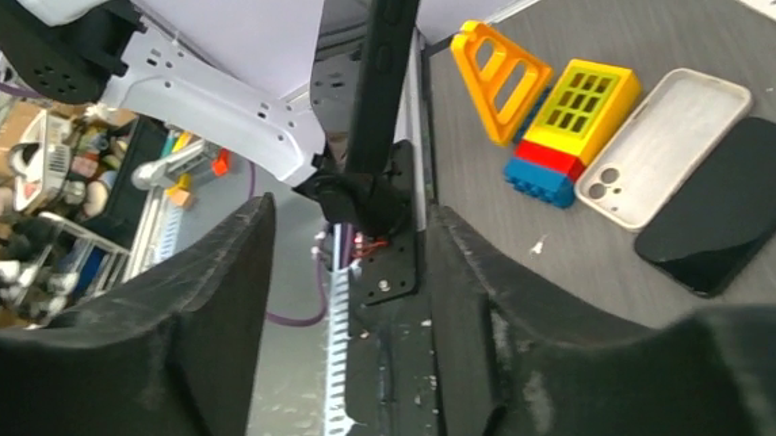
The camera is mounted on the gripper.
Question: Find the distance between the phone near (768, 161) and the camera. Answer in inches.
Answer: It's about 17 in away.

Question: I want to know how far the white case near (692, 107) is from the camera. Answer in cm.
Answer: I'd say 50 cm.

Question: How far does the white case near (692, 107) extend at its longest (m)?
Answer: Looks like 0.15 m.

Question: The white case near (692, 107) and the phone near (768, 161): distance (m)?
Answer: Around 0.08 m, point to point.

